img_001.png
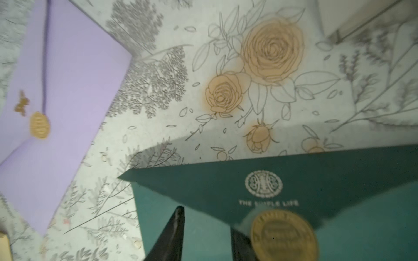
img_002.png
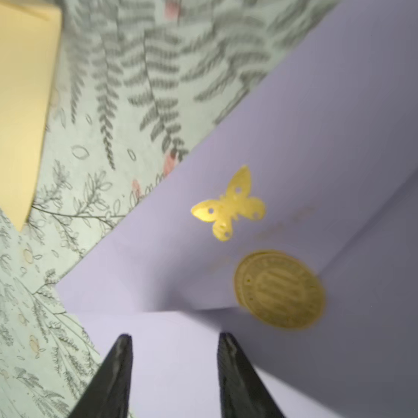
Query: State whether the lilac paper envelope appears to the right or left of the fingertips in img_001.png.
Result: left
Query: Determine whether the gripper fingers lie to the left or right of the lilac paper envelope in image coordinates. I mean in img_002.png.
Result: left
